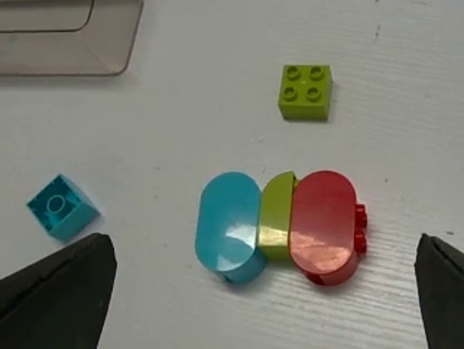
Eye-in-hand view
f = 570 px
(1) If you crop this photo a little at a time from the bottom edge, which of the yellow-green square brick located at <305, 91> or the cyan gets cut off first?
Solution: the cyan
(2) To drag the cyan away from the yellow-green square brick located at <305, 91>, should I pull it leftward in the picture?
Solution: yes
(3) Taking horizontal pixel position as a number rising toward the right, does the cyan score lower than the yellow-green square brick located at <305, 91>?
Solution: yes
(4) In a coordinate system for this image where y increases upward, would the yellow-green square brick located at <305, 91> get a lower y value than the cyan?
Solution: no
